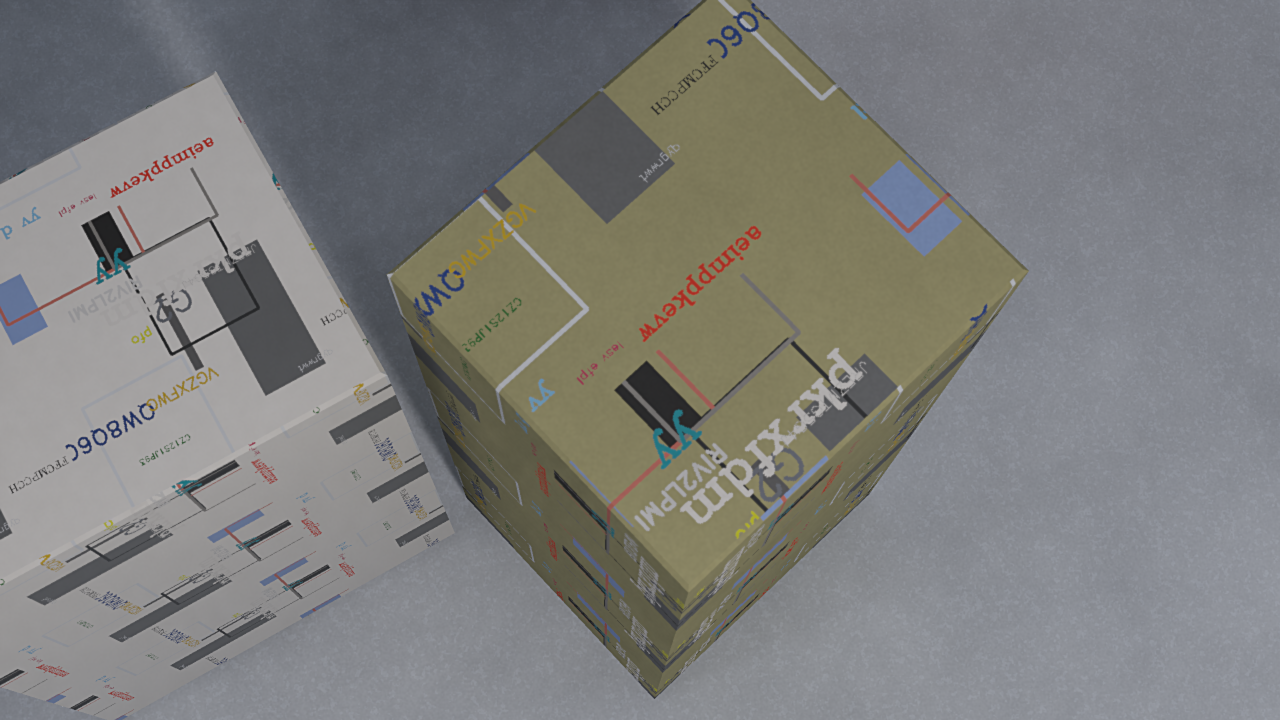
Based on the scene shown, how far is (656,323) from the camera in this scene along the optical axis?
0.31m

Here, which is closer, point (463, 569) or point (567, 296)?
point (567, 296)

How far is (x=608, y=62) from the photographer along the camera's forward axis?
0.53 metres

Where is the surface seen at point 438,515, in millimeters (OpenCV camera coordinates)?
(-48, 37, 465)

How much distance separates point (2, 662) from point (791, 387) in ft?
0.55

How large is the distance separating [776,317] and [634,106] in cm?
4.2

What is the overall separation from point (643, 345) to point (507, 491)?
0.10 m

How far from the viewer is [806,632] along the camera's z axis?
0.49 m

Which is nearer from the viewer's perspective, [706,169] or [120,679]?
[706,169]

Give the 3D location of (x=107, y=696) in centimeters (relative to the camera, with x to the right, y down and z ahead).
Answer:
(-12.1, 7.7, 44.9)

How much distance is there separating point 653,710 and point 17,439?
0.20m

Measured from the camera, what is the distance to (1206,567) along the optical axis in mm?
498

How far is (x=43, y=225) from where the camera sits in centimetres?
34.2

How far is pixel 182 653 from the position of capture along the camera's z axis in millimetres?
451

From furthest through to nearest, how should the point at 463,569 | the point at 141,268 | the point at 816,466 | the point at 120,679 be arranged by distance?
the point at 463,569 > the point at 120,679 > the point at 141,268 > the point at 816,466

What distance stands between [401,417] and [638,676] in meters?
0.13

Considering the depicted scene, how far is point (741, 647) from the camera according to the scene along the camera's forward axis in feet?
1.61

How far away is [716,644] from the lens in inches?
19.31

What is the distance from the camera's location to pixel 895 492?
1.644ft

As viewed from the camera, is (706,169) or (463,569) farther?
(463,569)

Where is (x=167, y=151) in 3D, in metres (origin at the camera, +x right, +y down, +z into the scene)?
(-0.083, -0.037, 0.346)

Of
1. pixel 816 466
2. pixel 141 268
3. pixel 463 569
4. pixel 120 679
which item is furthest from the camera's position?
pixel 463 569

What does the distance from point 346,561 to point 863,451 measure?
0.15 metres
